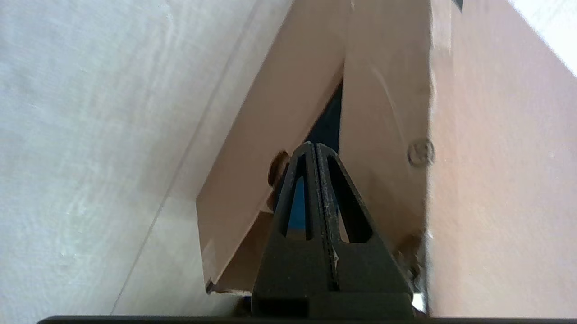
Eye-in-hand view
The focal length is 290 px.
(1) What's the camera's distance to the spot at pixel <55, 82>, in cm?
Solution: Estimated at 24.3 cm.
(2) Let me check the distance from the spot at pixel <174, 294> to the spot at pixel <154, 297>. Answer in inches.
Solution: It's about 1.1 in.
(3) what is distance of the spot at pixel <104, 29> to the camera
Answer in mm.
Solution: Its depth is about 232 mm.
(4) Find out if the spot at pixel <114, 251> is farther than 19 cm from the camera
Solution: yes
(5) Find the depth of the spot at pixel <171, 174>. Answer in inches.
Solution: Around 12.9 in.
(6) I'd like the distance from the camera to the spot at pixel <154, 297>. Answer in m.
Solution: It's roughly 0.451 m from the lens.
